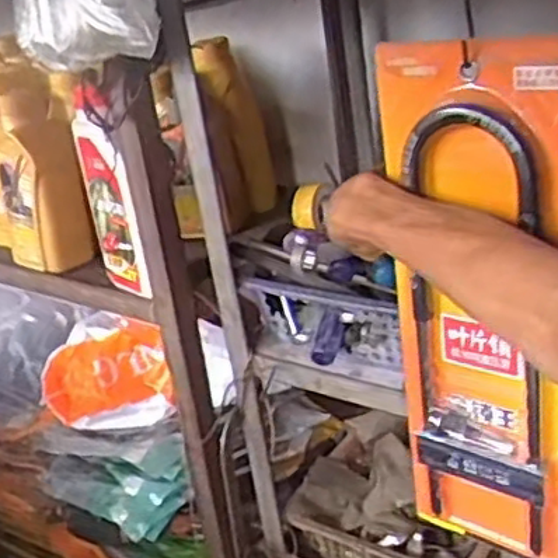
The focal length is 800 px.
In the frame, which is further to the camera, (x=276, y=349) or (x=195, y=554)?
(x=195, y=554)

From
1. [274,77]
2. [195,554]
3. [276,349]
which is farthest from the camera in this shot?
[274,77]

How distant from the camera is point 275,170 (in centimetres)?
125.7

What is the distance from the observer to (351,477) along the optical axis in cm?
95.9

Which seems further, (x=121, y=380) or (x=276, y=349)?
(x=121, y=380)

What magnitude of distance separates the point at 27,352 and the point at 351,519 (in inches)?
23.09

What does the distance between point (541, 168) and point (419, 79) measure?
0.11 m

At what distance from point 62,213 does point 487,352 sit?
1.894 feet

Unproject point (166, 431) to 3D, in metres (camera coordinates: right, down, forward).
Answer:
(-0.149, 0.200, 1.059)

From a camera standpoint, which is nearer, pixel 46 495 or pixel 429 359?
pixel 429 359

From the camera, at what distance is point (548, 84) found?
0.52 metres

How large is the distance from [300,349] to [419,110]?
0.958ft

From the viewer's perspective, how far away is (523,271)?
457 mm

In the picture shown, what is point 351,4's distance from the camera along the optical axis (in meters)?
0.98

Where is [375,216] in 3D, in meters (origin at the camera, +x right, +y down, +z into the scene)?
(0.068, -0.044, 0.568)

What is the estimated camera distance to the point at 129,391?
107.1 centimetres

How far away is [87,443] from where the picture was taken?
3.508ft

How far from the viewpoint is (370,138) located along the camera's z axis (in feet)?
3.88

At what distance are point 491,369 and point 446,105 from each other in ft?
0.69

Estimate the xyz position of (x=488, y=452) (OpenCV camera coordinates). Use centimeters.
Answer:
(17.0, 14.0, 66.1)

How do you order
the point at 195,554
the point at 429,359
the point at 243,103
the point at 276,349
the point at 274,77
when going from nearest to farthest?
the point at 429,359
the point at 276,349
the point at 195,554
the point at 243,103
the point at 274,77

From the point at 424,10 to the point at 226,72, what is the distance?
28.0 cm

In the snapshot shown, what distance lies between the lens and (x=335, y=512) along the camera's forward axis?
0.91m
